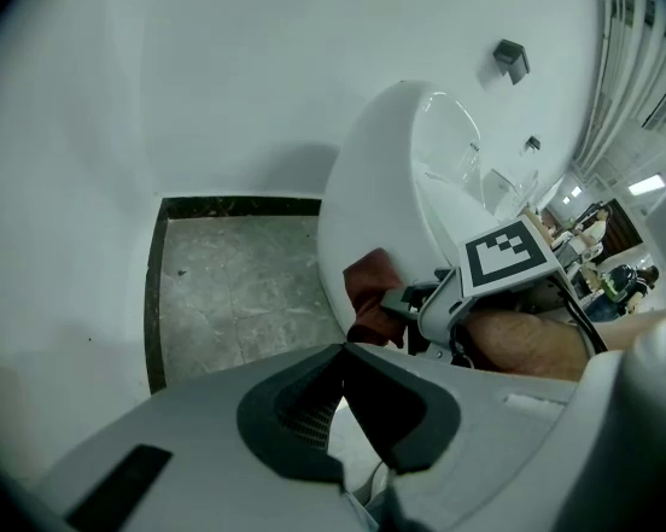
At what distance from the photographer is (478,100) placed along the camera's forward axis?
49.5 centimetres

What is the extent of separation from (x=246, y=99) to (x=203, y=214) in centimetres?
41.2

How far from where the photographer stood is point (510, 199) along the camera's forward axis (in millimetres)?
806

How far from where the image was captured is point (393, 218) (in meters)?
0.266

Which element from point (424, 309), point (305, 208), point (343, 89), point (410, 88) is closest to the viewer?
point (424, 309)

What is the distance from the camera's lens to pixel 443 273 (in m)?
0.137

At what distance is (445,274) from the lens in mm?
135

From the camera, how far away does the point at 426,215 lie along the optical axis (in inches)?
9.14

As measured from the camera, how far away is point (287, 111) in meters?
0.412

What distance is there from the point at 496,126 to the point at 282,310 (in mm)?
1437

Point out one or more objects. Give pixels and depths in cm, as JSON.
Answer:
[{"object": "cloth", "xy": [373, 298], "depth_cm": 24.8}]

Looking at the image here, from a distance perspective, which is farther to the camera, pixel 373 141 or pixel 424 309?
pixel 373 141

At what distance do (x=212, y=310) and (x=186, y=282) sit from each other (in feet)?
0.388

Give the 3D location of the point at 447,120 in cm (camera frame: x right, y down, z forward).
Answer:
(24.8, -31.7, 28.4)

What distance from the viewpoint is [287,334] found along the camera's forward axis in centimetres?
49.0

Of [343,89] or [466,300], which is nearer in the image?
[466,300]

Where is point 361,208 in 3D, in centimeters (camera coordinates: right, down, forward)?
(5.2, -10.7, 32.4)

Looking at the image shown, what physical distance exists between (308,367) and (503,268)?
0.128m
